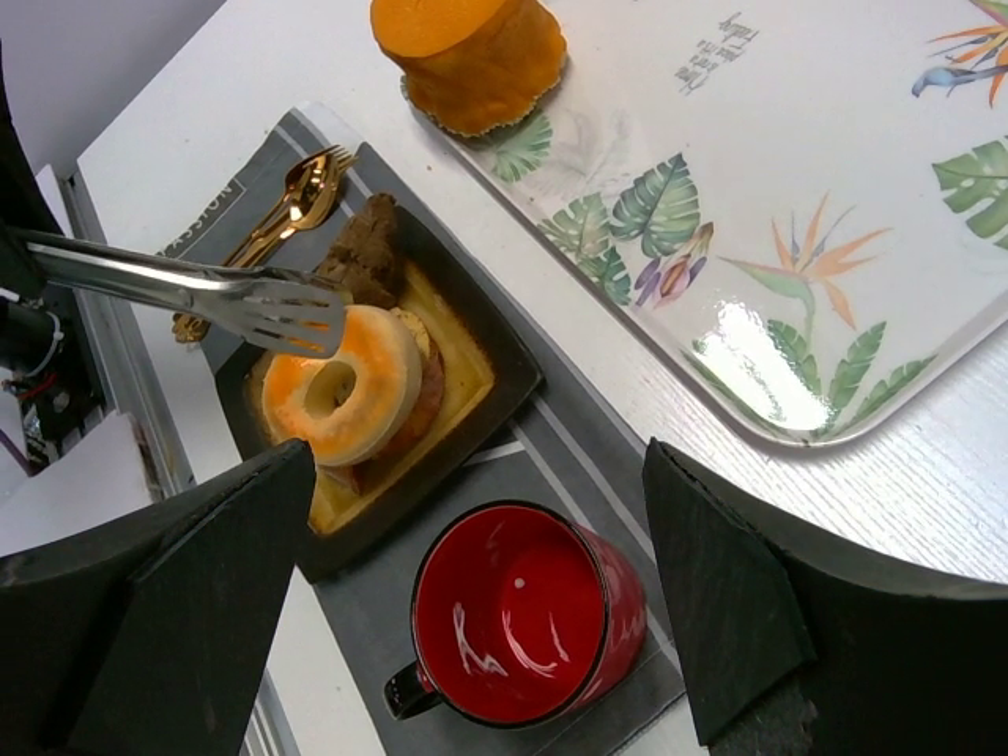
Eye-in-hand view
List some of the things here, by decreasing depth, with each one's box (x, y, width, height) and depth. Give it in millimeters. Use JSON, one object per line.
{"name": "gold spoon", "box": [172, 145, 184, 198], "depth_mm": 496}
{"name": "orange cake", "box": [370, 0, 195, 135], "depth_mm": 391}
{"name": "fried chicken piece", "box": [317, 194, 86, 115], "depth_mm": 390}
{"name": "black square plate", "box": [216, 205, 326, 378], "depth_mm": 358}
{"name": "gray placemat", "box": [164, 110, 520, 646], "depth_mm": 348}
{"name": "white floral tray", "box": [454, 0, 554, 446], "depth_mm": 339}
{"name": "red mug", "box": [384, 501, 262, 227], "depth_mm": 323}
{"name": "metal tongs", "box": [14, 230, 332, 129], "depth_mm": 278}

